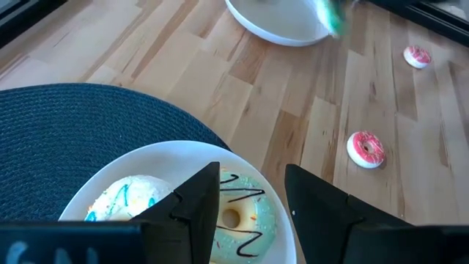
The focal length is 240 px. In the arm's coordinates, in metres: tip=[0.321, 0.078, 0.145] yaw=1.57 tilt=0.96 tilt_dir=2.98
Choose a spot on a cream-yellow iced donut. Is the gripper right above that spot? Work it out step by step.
Cream-yellow iced donut: at (240, 217)
Spot straight below the gripper: (213, 236)
Error right in the picture ≈ 0.021 m
Error up in the picture ≈ 0.013 m
Picture right, in the arm's axes = (cos(yaw), sin(yaw)) = (cos(1.57), sin(1.57)) = (0.001, 1.000)
Picture up, in the arm's axes = (-sin(yaw), cos(yaw)) = (-1.000, 0.001)
Move = error right · picture right + error up · picture up = 0.021 · (0.001, 1.000) + 0.013 · (-1.000, 0.001) = (-0.013, 0.021) m
Goal = tip + move = (0.321, 0.078) + (-0.013, 0.021) = (0.308, 0.099) m
Length of the move = √((-0.013)² + 0.021²) = 0.025 m
Lined up (within 0.02 m)? 0.025 ≥ 0.02, so no
